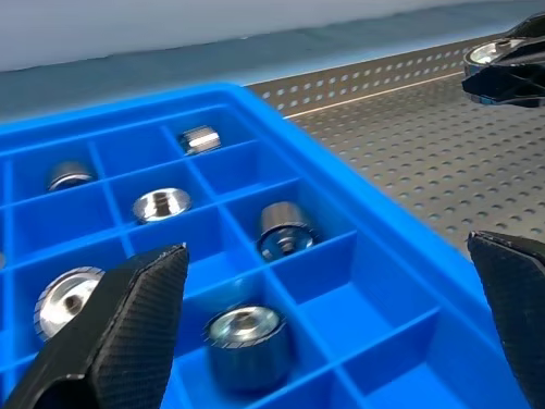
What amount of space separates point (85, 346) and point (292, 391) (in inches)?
3.82

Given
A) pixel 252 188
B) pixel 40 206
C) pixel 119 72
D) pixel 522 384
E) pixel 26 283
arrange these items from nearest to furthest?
pixel 522 384
pixel 26 283
pixel 40 206
pixel 252 188
pixel 119 72

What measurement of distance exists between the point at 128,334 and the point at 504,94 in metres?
0.16

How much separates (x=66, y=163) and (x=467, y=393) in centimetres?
25.0

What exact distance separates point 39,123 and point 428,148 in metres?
0.29

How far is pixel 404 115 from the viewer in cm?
41.3

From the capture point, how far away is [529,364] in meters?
0.08

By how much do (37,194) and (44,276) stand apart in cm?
10.1

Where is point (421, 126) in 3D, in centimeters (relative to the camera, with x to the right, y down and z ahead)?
(13.9, -7.2, 39.4)

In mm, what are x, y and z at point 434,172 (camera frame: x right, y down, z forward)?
(125, -25, 327)

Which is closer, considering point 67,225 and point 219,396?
point 219,396

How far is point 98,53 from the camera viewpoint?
0.56 m

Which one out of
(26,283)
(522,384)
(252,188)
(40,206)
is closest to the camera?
(522,384)

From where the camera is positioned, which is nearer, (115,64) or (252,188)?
(252,188)

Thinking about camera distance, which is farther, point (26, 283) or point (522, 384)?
point (26, 283)

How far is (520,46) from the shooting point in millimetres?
161

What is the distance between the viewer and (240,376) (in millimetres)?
170

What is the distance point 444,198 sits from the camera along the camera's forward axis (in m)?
0.30

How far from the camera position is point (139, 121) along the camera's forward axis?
0.999 feet

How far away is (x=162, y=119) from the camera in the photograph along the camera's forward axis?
12.09 inches

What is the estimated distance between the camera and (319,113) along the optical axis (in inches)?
16.82

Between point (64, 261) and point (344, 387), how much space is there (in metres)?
0.14

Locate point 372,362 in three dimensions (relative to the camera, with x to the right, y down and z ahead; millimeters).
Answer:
(38, 60, 162)
